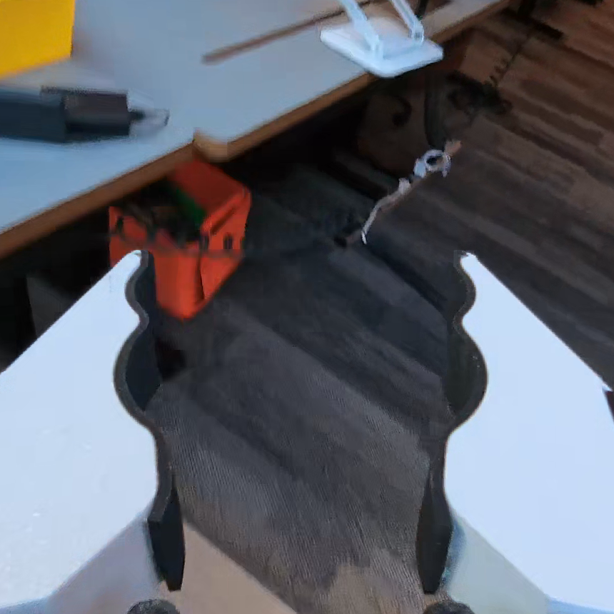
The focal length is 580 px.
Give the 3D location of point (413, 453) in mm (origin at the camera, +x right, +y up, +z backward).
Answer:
(253, -349, -1379)

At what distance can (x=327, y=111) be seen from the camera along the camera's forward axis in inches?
43.72

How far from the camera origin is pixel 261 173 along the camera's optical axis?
6.512 ft

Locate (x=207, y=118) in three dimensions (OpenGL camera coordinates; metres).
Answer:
(-0.140, 0.263, -0.799)

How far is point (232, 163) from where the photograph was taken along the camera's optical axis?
1.987 metres

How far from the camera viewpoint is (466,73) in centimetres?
300.0

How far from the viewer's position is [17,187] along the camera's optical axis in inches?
23.66

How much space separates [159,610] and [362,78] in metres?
1.081

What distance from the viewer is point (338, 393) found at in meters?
1.447

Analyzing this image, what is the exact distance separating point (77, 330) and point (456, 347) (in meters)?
0.067

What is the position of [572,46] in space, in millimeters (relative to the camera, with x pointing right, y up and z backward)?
(1686, 1662, -3669)

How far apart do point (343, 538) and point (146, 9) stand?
3.524 feet

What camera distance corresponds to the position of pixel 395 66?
3.464 feet

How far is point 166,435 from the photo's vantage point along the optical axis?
1.258 m

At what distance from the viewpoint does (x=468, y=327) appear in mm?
103
